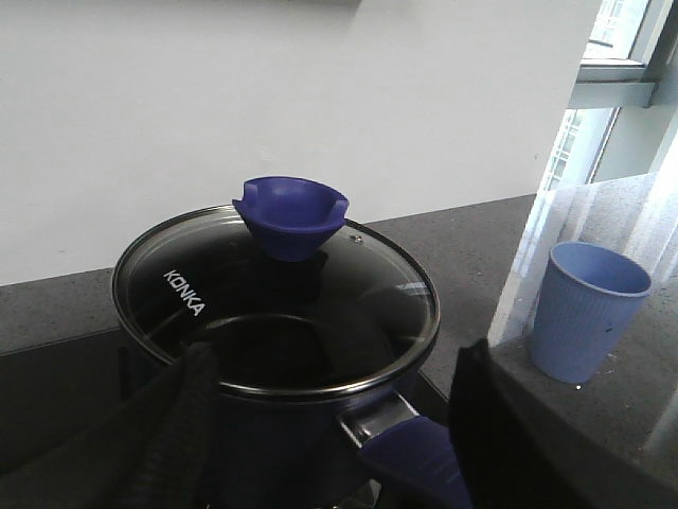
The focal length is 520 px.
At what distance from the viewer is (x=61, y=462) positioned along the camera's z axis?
0.228 feet

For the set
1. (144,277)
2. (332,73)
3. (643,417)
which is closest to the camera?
(144,277)

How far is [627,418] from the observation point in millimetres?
431

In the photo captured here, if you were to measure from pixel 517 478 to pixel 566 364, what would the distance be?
41.9cm

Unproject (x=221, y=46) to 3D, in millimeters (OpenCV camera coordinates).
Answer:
(-105, -168, 471)

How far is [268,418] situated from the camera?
0.692 feet

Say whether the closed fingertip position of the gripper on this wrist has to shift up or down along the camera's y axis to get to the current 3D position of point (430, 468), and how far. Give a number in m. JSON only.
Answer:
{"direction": "down", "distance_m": 0.049}

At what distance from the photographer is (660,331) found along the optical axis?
54.6 centimetres

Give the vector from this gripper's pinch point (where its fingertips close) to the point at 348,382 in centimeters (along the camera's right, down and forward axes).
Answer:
(0.4, 2.7, 9.4)

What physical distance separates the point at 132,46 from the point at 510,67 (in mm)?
447

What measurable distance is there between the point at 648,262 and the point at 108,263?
642 millimetres

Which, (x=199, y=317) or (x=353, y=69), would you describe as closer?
(x=199, y=317)

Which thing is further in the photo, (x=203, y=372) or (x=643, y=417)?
(x=643, y=417)

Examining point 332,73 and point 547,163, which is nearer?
point 332,73

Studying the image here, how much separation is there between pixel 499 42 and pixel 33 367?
1.913ft

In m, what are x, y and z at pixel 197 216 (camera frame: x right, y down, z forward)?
(-0.082, -0.010, 0.303)

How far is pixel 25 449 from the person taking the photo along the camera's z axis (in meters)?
0.332

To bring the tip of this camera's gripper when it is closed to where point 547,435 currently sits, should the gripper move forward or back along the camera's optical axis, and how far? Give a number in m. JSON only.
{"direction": "back", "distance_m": 0.036}

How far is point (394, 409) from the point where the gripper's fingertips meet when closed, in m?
0.115

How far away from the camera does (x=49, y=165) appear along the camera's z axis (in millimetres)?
442

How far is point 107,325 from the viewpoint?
437 mm

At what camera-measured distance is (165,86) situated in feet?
1.513

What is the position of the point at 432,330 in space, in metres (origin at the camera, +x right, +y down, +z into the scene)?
(0.044, 0.046, 0.249)

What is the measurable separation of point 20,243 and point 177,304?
0.309 m

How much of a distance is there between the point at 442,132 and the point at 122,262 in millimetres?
480

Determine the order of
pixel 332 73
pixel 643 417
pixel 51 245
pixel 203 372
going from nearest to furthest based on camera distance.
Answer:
pixel 203 372 → pixel 643 417 → pixel 51 245 → pixel 332 73

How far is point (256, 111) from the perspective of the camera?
51.8 cm
